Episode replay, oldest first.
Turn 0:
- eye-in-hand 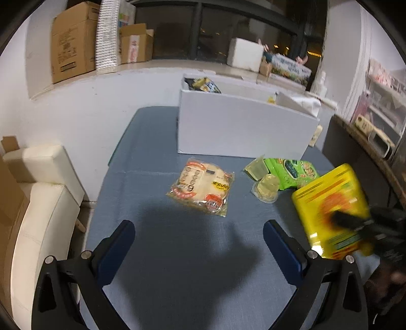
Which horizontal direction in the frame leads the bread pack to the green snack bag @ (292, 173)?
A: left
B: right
B
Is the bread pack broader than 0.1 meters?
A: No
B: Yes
A
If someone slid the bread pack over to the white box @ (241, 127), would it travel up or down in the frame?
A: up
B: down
A
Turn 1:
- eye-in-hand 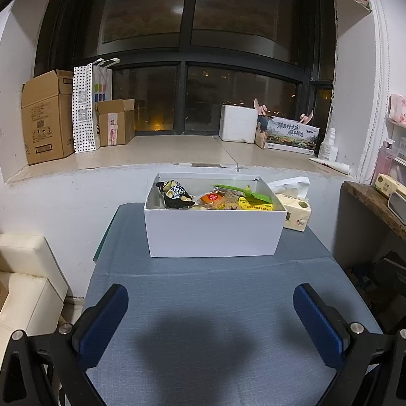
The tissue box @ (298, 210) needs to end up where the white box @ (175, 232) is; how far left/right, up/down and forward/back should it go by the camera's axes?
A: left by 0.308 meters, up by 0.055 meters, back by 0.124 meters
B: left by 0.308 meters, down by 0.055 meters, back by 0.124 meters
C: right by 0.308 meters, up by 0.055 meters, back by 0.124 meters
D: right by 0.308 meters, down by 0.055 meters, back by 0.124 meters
B
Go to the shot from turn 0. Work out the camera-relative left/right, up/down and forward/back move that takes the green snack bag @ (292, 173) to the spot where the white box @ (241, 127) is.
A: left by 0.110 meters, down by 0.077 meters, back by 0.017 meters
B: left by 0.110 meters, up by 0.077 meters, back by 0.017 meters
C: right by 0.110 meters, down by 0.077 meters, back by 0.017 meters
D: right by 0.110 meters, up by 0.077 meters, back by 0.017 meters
B
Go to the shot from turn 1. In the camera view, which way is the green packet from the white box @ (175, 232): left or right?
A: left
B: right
B
